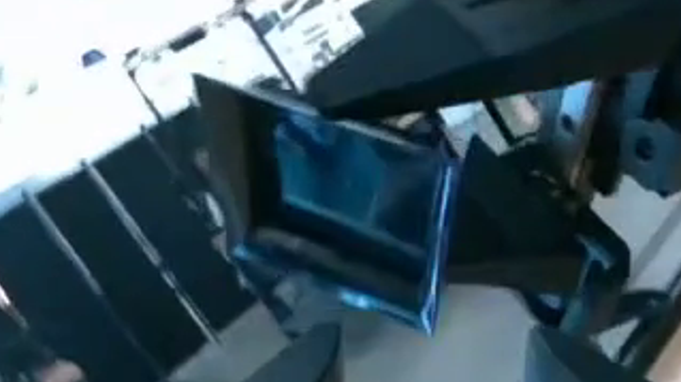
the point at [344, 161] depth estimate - 0.5 feet
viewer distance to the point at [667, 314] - 1.8 feet
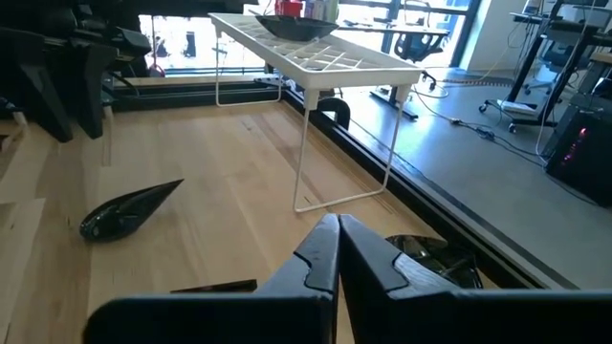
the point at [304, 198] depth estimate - 1.2 feet
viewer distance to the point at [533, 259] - 5.2 feet
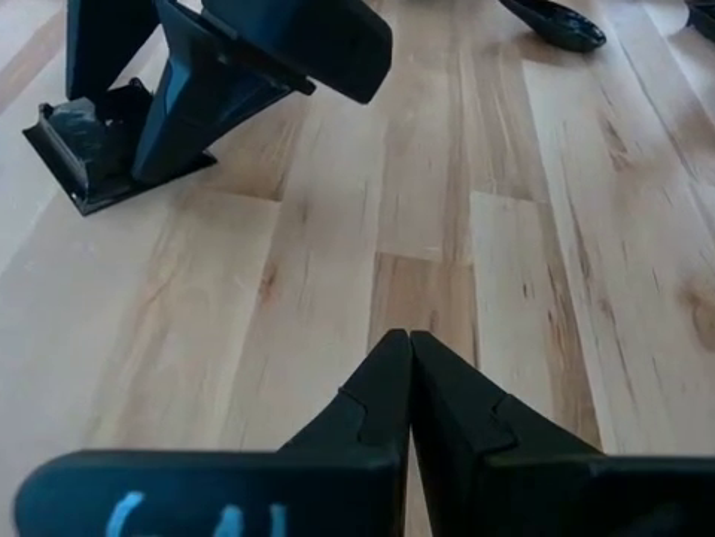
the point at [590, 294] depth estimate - 0.7 feet
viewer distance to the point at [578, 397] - 0.6 feet
